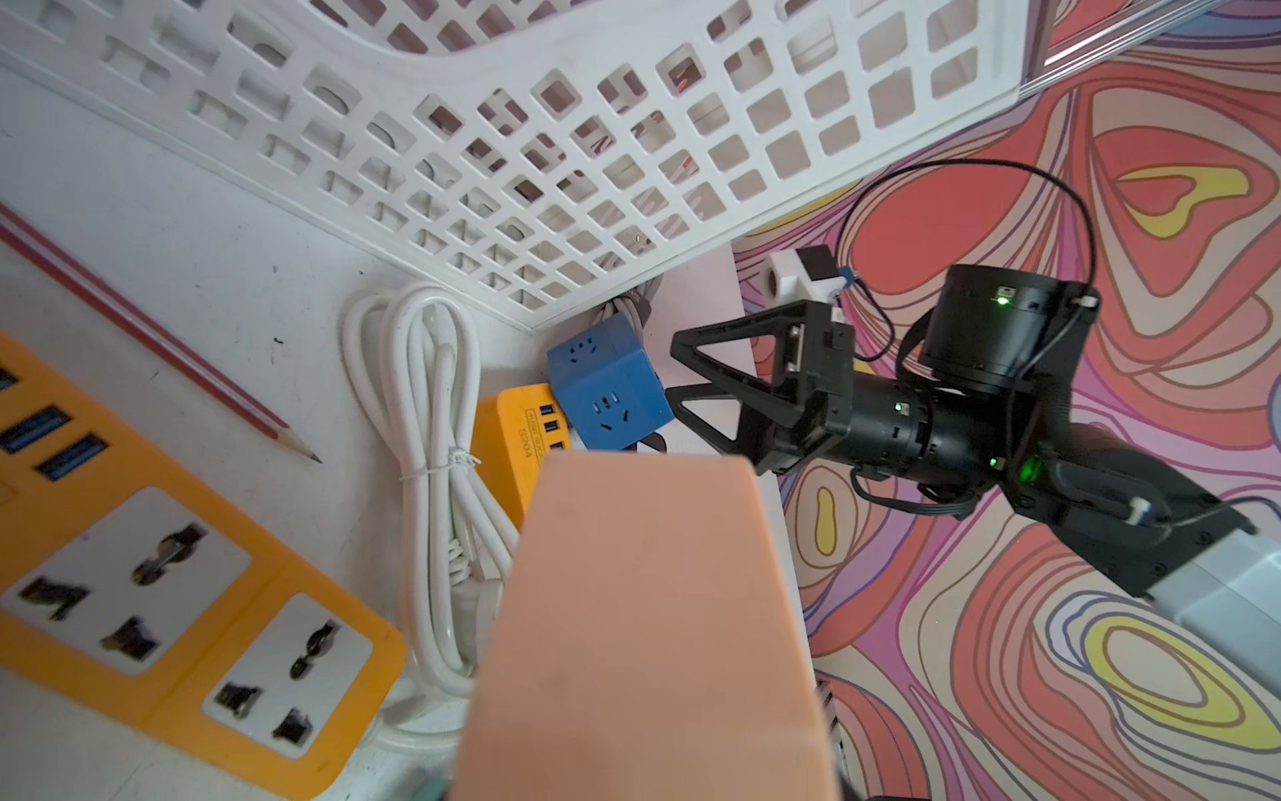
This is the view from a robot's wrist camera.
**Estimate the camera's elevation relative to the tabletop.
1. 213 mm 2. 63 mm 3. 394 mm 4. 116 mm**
1

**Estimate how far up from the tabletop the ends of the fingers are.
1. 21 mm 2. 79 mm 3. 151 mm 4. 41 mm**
3

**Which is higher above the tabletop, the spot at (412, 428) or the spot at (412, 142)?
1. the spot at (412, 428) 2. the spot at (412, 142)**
2

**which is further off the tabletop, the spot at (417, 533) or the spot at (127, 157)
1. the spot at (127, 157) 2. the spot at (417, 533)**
2

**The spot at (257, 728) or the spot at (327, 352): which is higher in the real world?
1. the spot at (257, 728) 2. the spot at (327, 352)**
1

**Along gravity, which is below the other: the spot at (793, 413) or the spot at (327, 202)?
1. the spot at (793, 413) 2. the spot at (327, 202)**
2

